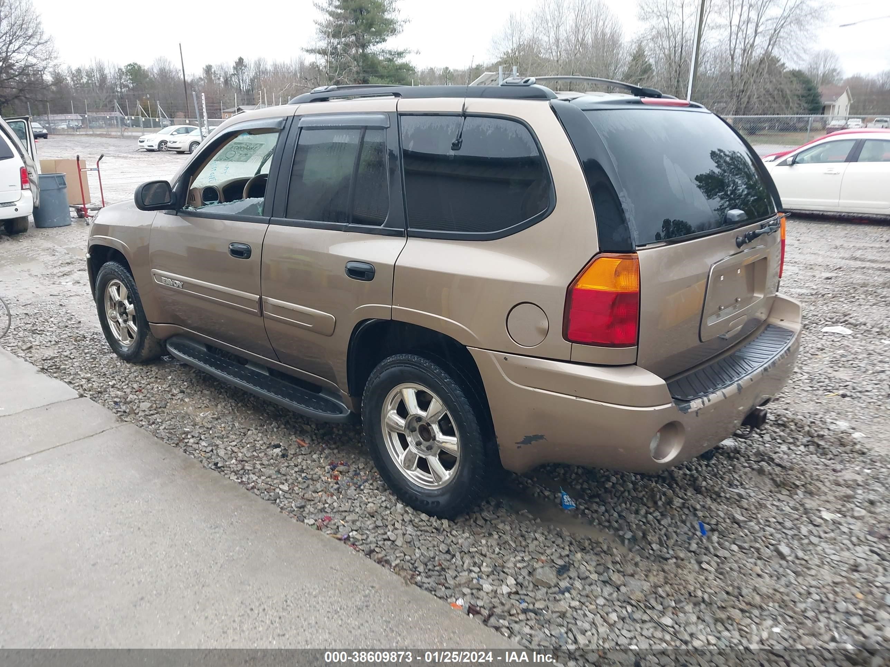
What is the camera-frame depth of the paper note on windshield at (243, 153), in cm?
447.3
